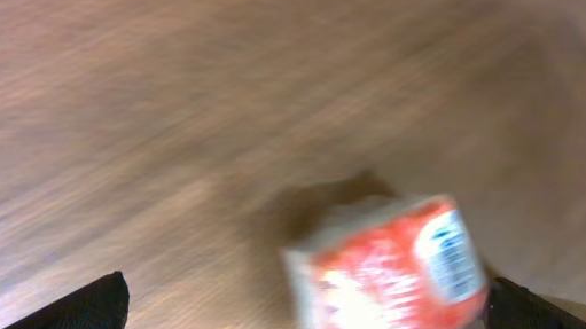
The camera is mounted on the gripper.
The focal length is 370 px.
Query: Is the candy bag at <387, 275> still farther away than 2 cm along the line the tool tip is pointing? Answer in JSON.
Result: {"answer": true}
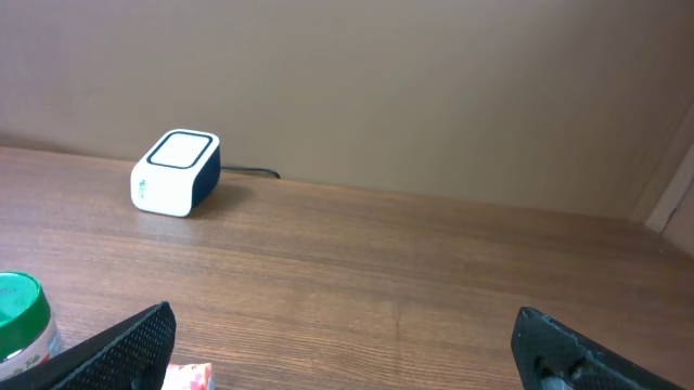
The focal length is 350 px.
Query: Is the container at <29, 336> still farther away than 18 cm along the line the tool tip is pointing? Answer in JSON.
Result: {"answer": false}
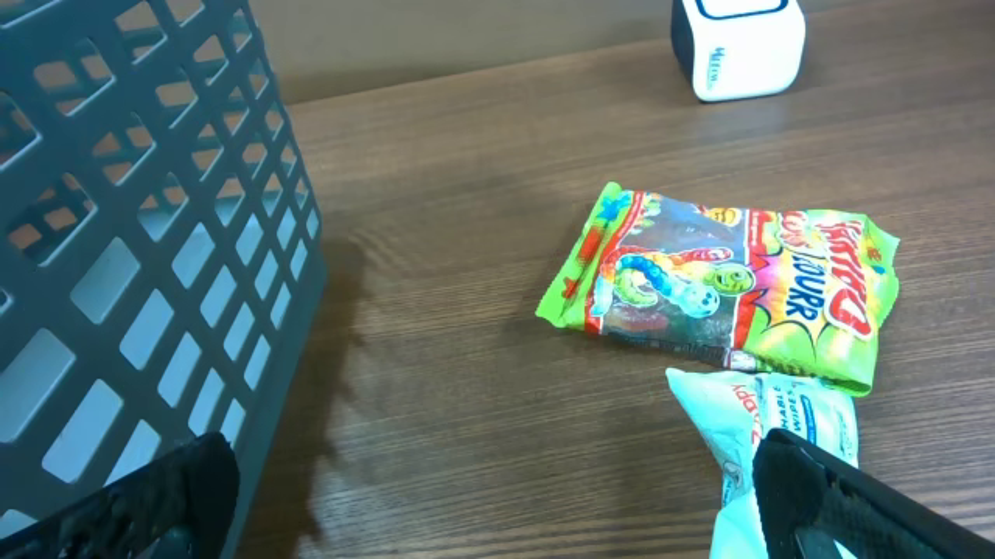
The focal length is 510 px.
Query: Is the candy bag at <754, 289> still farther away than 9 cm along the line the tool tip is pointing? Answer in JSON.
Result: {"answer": true}
